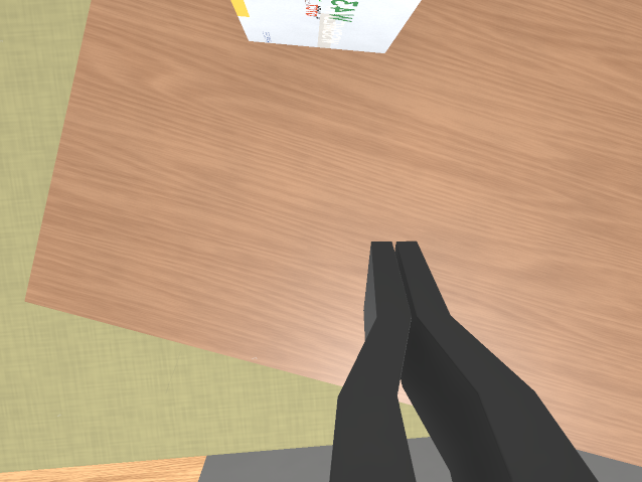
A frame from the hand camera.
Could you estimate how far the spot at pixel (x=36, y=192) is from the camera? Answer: ~24.0 centimetres
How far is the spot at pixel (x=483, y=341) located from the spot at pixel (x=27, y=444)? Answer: ~23.8 centimetres
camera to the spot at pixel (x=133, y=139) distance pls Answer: ~23.6 centimetres
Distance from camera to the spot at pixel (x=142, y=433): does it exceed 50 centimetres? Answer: no
